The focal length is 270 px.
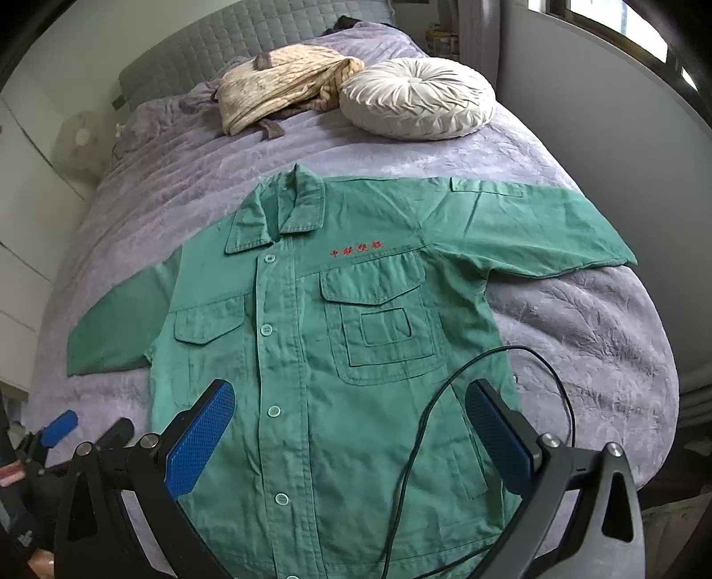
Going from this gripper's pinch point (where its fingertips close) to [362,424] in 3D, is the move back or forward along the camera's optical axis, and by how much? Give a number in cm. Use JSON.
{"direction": "forward", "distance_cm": 13.3}

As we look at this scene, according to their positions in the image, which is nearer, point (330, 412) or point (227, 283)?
point (330, 412)

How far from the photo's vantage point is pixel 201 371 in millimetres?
327

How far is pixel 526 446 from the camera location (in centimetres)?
6.3

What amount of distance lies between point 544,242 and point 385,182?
0.26 metres

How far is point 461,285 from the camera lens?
0.30m

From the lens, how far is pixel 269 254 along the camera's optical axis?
1.258 feet

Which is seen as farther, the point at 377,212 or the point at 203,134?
the point at 203,134

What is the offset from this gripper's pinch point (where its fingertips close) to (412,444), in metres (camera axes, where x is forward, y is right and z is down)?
(0.113, 0.060, 0.102)

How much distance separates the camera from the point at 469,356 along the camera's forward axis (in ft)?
0.91

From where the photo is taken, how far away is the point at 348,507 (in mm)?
214

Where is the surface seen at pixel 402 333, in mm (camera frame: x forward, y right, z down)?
(304, 58, 32)

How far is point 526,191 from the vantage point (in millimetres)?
357

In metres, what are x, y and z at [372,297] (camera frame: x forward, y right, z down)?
(0.325, 0.025, -0.008)

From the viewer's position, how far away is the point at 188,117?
0.83 meters

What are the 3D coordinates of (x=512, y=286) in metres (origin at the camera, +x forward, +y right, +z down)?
(0.302, 0.203, -0.023)

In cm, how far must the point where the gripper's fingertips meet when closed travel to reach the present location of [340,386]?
16.7

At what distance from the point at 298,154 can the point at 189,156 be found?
0.41 metres

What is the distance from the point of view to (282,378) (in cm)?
30.2

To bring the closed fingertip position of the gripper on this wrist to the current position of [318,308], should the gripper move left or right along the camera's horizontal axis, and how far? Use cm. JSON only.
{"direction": "left", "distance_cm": 4.1}

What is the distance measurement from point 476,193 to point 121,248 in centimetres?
81.9

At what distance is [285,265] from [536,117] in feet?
4.35

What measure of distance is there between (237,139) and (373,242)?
0.56 metres

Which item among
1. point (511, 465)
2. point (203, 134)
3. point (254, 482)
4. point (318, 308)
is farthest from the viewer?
point (203, 134)

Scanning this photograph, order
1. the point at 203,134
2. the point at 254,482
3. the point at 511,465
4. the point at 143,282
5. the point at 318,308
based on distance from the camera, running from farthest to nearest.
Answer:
the point at 203,134 → the point at 143,282 → the point at 318,308 → the point at 254,482 → the point at 511,465

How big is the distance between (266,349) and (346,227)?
0.20 m
